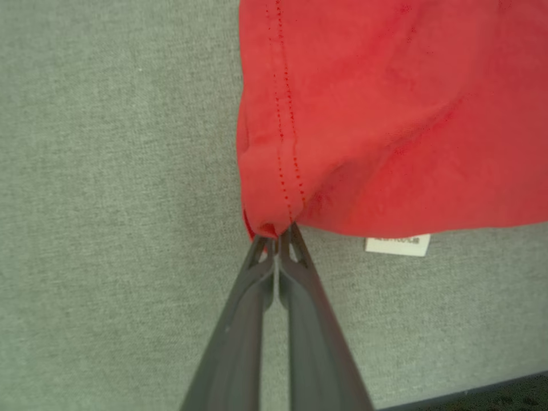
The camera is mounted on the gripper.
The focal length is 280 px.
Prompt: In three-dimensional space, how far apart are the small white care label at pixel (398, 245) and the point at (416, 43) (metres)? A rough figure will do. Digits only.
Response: 0.08

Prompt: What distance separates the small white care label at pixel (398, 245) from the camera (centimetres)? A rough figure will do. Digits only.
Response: 11

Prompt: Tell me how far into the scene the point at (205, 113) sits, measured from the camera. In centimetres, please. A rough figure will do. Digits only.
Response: 11

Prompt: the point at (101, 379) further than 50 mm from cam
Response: yes

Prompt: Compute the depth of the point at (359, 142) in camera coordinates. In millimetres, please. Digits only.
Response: 102

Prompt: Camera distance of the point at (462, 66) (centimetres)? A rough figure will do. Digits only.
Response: 11

